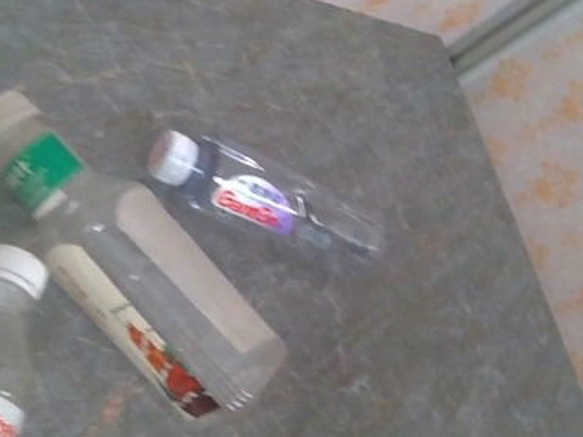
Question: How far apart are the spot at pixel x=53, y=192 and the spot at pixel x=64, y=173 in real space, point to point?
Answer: 12 millimeters

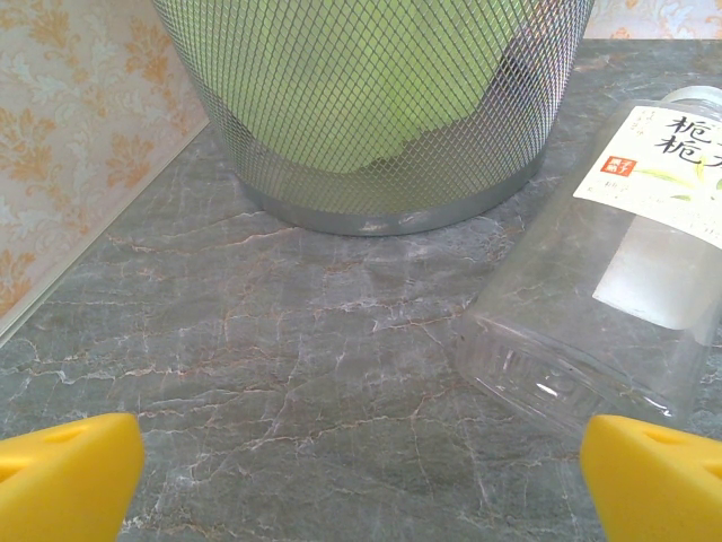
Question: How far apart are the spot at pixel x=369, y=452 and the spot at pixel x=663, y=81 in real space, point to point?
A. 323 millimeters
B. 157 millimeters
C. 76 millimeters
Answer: A.

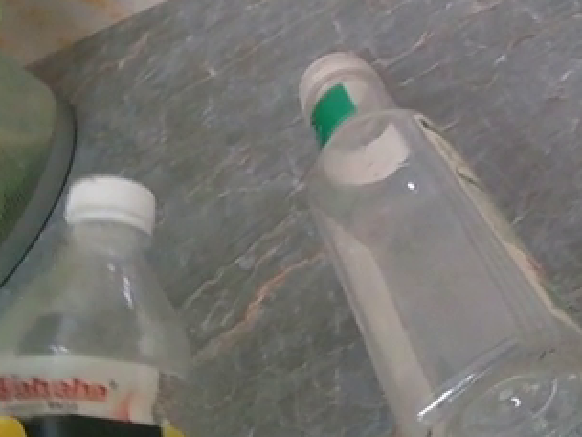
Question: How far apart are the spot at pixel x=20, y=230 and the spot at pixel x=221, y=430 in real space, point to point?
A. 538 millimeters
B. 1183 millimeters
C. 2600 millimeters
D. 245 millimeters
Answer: D.

